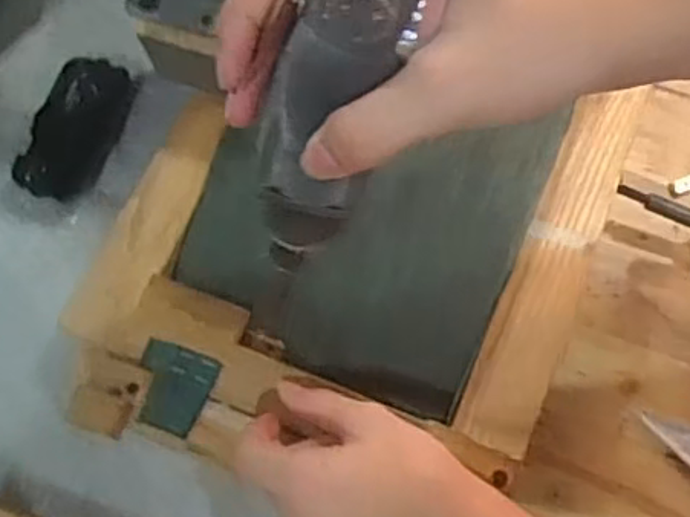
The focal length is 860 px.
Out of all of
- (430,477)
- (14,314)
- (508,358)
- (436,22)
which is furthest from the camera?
(14,314)

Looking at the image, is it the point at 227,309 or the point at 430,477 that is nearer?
the point at 430,477

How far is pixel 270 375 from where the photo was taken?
520 mm

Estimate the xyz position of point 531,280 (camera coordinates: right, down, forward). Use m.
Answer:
(0.114, 0.013, 0.522)

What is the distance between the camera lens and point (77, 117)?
635 millimetres

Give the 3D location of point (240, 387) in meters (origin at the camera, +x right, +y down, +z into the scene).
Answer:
(-0.062, 0.077, 0.516)

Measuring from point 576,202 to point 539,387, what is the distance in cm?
12.8

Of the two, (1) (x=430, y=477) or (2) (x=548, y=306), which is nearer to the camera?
(1) (x=430, y=477)

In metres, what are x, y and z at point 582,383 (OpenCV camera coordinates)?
(0.153, 0.080, 0.553)

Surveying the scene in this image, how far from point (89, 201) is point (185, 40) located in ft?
0.49

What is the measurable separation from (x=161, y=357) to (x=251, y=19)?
27.1cm

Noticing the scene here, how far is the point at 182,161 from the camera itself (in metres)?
0.57

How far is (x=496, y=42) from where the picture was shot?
0.29 metres

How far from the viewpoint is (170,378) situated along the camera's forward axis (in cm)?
51.7

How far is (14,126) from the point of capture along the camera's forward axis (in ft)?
2.14

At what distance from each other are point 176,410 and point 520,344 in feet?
0.68

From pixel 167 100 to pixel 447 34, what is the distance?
39.9 centimetres

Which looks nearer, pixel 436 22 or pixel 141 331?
pixel 436 22

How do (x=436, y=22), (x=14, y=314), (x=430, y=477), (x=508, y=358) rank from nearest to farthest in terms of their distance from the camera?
(x=436, y=22) < (x=430, y=477) < (x=508, y=358) < (x=14, y=314)

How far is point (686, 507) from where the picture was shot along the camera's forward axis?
0.52 metres

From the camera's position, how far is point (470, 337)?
51.3 centimetres

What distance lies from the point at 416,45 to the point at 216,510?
37.4 cm

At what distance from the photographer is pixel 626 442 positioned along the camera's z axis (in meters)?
0.54
